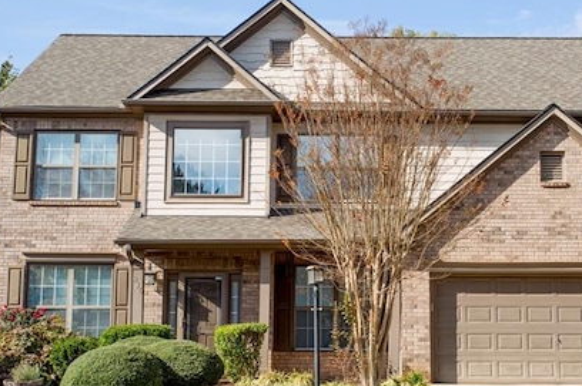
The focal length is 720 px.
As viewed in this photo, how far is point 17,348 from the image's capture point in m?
13.9

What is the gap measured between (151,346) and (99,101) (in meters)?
7.15

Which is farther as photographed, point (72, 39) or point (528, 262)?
point (72, 39)

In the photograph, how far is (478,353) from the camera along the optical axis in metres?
14.6

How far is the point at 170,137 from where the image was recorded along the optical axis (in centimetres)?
1646

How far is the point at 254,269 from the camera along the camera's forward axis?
16197 millimetres

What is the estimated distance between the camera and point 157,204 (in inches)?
644

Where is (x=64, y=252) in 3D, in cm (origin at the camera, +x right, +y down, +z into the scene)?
(-511, 137, 1675)

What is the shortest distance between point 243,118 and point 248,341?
5.12 meters

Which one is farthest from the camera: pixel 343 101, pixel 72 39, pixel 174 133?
pixel 72 39

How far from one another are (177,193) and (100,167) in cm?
210

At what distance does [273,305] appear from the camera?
634 inches

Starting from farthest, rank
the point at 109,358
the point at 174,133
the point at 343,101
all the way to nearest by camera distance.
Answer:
the point at 174,133
the point at 343,101
the point at 109,358

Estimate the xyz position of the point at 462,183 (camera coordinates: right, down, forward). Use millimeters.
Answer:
(3462, -205, 14283)

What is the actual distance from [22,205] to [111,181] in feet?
6.90

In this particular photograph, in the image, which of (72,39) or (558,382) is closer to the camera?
(558,382)

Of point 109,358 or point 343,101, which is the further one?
point 343,101

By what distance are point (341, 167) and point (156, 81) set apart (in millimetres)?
6402

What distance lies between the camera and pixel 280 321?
53.5ft

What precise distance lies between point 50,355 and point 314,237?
5.57 metres

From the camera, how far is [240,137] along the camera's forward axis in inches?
644

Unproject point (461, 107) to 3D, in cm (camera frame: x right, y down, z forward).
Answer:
(390, -196, 1630)

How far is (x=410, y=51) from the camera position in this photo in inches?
524
